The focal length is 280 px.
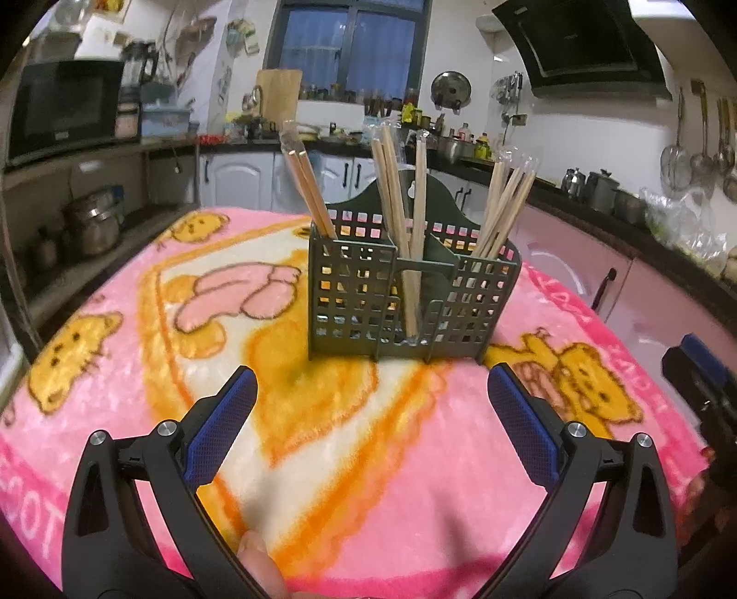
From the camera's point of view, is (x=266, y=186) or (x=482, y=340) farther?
(x=266, y=186)

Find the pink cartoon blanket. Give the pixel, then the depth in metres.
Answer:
[137, 368], 0.185 metres

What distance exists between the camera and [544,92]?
1.003 meters

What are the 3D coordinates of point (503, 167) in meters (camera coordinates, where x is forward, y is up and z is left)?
(0.244, 0.126, -0.137)

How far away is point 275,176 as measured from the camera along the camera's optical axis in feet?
4.338

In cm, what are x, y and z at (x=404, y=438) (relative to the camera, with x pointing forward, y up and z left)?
(18.3, -10.4, -2.6)

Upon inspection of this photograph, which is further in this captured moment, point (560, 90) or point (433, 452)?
point (560, 90)

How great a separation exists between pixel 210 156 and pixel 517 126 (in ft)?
5.938

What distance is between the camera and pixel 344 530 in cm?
11.8

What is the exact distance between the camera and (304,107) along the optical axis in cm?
160.2

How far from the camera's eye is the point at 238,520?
0.110 metres

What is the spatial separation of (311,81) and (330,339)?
2105 mm

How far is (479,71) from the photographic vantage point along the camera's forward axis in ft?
4.982

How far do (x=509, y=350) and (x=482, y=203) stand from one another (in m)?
0.779

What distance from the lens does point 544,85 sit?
961 millimetres

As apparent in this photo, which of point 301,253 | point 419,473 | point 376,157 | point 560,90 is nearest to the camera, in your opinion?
point 419,473

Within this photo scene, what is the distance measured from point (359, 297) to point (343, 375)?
6.7 cm

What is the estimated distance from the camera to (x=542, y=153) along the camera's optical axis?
116.8 cm
